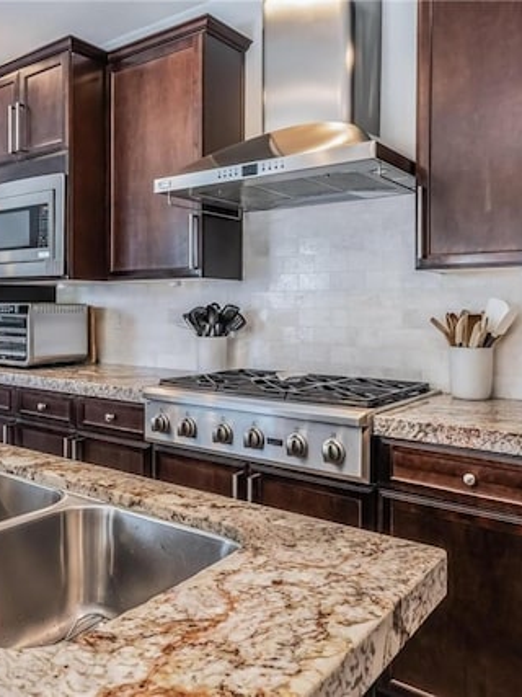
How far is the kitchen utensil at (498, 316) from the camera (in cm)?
210.4
